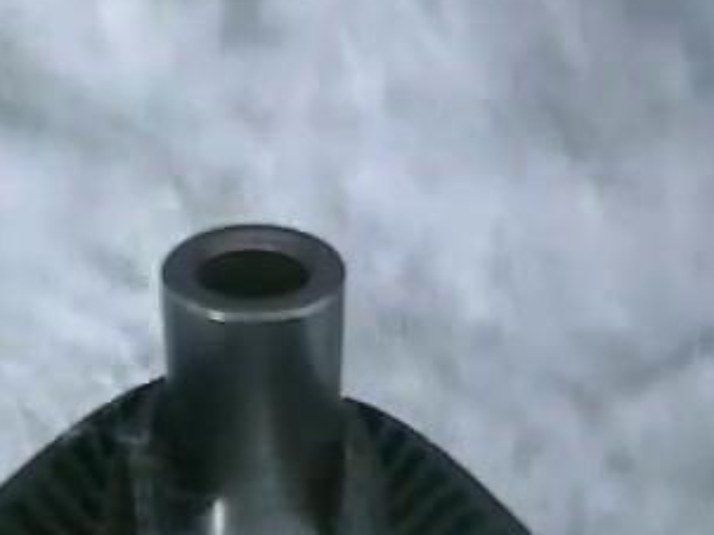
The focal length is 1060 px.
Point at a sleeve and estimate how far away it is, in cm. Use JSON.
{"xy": [249, 358], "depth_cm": 10.5}
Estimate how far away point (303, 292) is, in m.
0.11
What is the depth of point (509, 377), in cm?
19.1
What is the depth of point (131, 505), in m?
0.11
